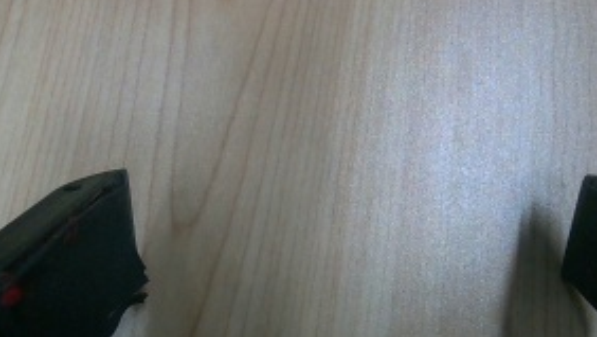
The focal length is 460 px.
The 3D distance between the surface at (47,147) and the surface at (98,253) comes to 48 millimetres.
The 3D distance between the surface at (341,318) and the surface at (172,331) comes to 35 millimetres.
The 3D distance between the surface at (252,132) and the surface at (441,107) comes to 44 millimetres.
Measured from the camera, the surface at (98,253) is 71 millimetres away.
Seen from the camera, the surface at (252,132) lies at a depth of 106 millimetres.
